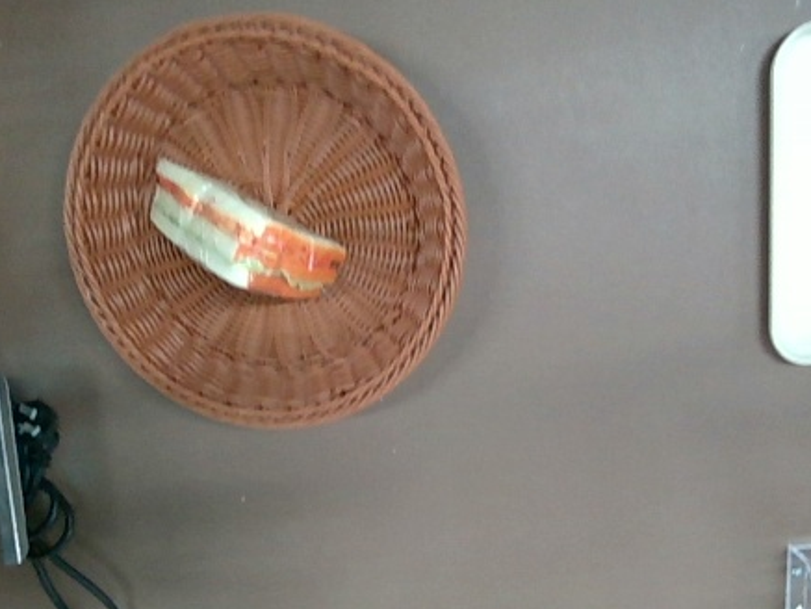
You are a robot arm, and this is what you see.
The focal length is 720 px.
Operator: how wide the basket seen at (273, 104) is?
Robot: 29.2 cm.
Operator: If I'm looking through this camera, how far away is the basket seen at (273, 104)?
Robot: 54.2 cm.
